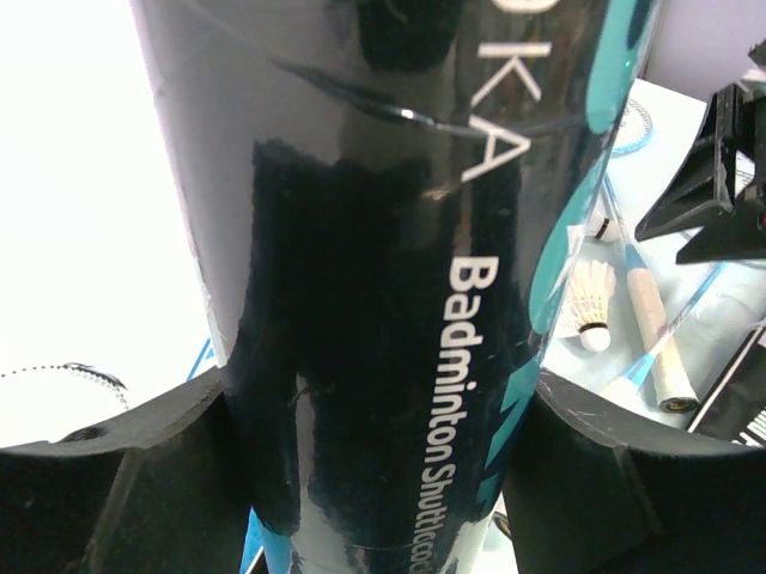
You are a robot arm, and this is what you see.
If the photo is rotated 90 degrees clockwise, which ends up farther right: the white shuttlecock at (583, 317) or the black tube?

The black tube.

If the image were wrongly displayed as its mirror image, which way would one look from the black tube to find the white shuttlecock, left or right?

Left.

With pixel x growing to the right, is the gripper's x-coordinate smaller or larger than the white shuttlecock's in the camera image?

Smaller.

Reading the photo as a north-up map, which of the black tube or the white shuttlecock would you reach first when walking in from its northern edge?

The black tube.

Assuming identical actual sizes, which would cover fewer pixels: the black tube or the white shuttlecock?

The white shuttlecock.

